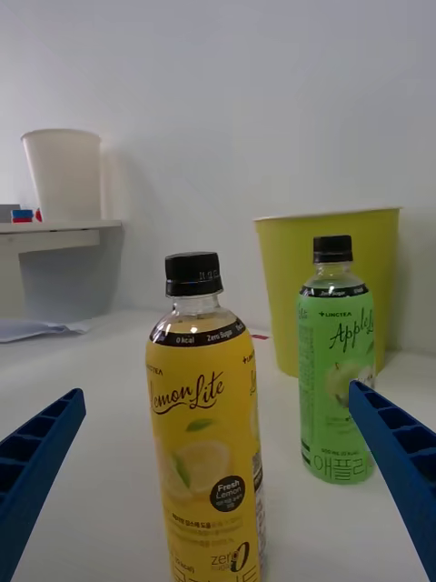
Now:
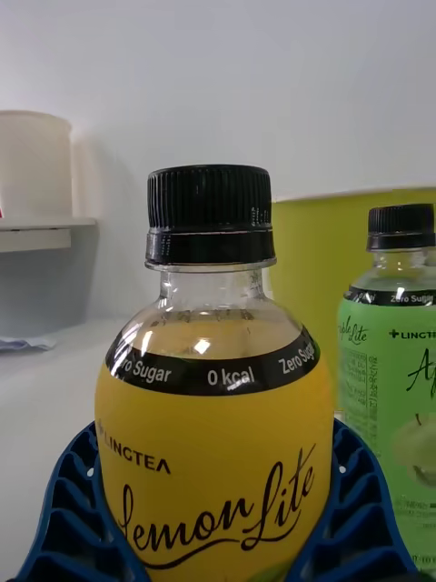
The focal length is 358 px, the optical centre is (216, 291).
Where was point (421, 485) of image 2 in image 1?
[339, 406]
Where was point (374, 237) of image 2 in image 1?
[316, 255]
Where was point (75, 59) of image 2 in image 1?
[105, 81]
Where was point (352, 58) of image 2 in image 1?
[338, 96]
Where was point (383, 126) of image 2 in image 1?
[362, 153]
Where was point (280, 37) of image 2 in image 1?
[280, 74]
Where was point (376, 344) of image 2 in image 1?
[312, 320]
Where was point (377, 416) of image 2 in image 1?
[314, 364]
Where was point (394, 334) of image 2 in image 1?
[322, 314]
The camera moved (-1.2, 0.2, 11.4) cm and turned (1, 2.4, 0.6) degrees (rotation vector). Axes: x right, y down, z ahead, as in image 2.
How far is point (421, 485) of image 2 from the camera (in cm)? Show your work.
In image 1: (339, 406)
Lens distortion: small
Without the rotation = (339, 406) rotated by (-1, -2.4, -0.6) degrees = (324, 410)
Disparity in x = 324 - 421 = -97 px
Pixels from centre = 324 - 216 = 108 px
Depth = (focal length * move right - pixels from centre * move ahead) / disparity = (358 * (-1.2) - 108 * 11.4) / (-97) = (-429.6 - 1231.2) / (-97) = -1660.8 / (-97) = 17.1 cm
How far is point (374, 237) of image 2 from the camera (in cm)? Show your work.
In image 1: (316, 255)
Lens distortion: small
Without the rotation = (316, 255) rotated by (-1, -2.4, -0.6) degrees = (300, 261)
Disparity in x = 300 - 374 = -74 px
Pixels from centre = 300 - 216 = 84 px
Depth = (focal length * move right - pixels from centre * move ahead) / disparity = (358 * (-1.2) - 84 * 11.4) / (-74) = (-429.6 - 957.6) / (-74) = -1387.2 / (-74) = 18.7 cm
